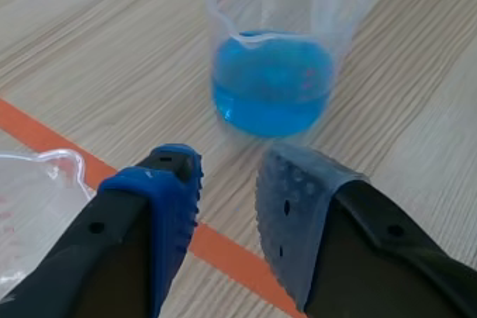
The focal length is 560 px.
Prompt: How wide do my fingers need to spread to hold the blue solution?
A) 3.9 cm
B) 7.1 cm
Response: B) 7.1 cm

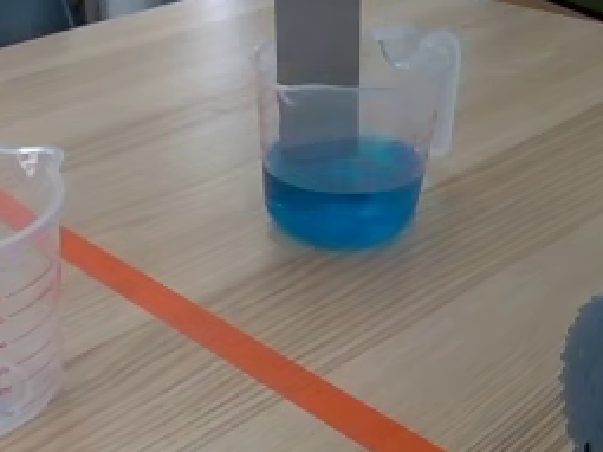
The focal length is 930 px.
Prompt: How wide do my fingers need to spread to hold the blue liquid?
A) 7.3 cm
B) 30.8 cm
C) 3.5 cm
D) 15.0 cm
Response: A) 7.3 cm

